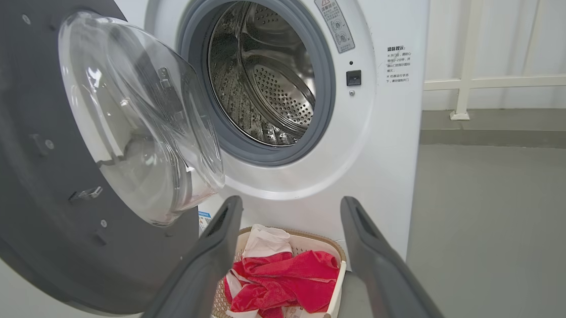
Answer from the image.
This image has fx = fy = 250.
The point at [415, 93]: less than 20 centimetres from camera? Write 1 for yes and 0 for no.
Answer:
0
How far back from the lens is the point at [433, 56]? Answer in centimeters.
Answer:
113.1 centimetres.
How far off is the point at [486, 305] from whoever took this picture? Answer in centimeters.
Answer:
46.7 centimetres.
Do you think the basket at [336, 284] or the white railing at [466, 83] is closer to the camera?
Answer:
The basket.
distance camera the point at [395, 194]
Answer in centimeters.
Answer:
43.3 centimetres.
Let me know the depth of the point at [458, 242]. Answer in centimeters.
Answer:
62.8 centimetres.
